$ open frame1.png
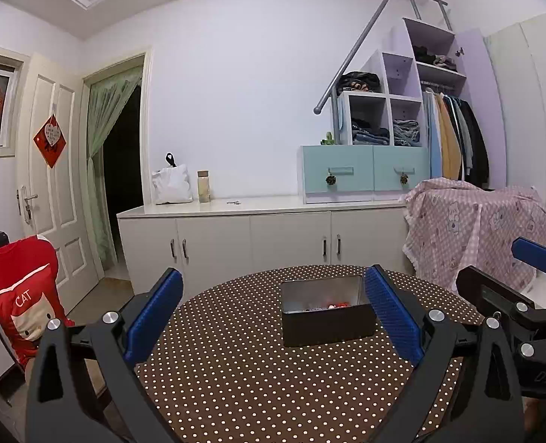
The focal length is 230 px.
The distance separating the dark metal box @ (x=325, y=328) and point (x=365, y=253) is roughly 845 mm.
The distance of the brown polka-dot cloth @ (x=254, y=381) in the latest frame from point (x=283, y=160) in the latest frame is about 1309 mm.
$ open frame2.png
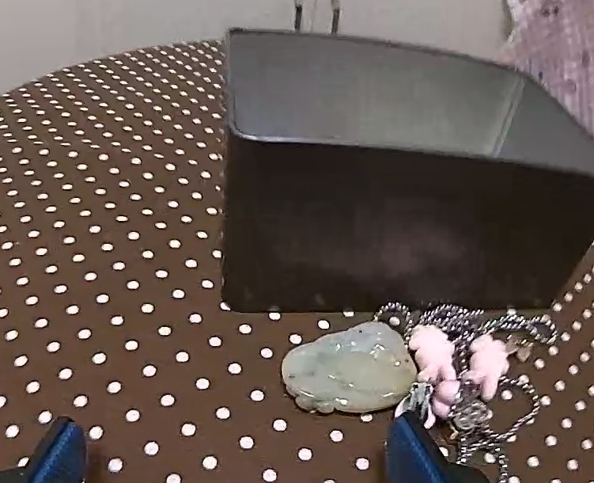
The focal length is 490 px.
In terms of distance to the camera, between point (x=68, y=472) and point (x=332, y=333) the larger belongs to point (x=332, y=333).
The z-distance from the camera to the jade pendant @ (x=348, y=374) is 141 mm.
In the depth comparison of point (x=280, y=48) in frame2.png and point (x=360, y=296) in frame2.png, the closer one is point (x=360, y=296) in frame2.png.
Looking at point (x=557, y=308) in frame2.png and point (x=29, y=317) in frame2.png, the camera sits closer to point (x=29, y=317) in frame2.png.
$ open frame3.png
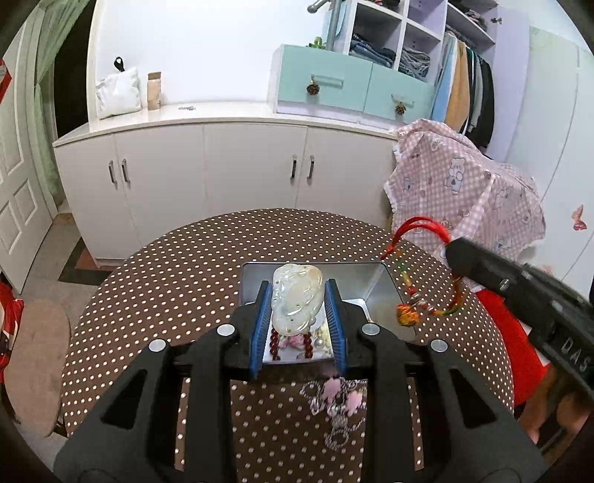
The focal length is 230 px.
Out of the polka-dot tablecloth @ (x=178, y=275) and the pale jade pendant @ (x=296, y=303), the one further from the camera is the polka-dot tablecloth.
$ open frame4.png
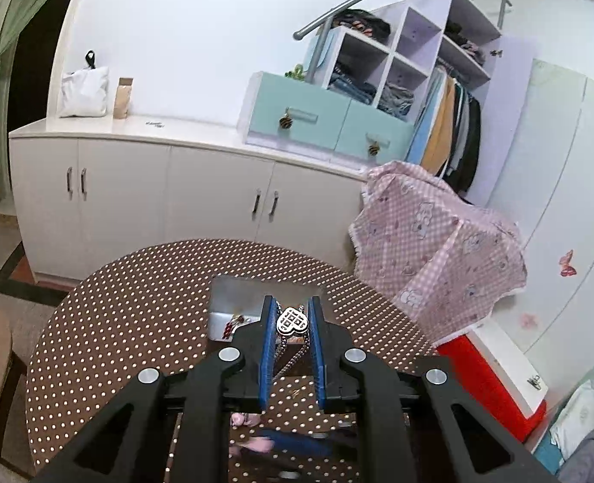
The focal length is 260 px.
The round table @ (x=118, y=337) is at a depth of 236 mm.
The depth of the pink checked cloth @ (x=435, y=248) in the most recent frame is 771 mm.
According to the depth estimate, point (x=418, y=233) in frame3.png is 821 mm from the camera.
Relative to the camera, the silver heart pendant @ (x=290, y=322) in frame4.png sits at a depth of 123 mm.
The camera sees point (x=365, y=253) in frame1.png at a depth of 1065 mm.
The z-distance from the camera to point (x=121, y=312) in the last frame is 265 mm.
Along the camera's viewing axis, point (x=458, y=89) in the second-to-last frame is 727 mm out.
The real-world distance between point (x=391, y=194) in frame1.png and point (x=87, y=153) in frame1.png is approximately 2477 mm.
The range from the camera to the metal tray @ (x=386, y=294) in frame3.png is 208 mm.
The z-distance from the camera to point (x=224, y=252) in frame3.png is 289 mm.
